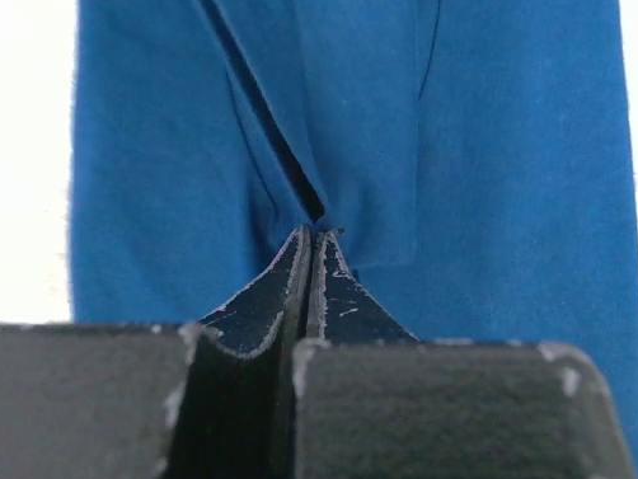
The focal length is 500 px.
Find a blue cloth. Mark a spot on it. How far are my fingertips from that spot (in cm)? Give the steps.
Where the fingertips would meet: at (316, 244), depth ~ 14.9 cm
Blue cloth: at (381, 57), depth ~ 19.2 cm
Ahead = object depth - fingertip depth = 19.2 - 14.9 = 4.3 cm
Right of the fingertips ~ 2.4 cm
Down from the fingertips ~ -6.7 cm
Total distance = sqrt(ahead**2 + right**2 + down**2) = sqrt(4.3**2 + 2.4**2 + (-6.7)**2) = 8.3 cm
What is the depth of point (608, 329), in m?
0.185
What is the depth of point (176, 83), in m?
0.195
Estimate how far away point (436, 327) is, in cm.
19.0
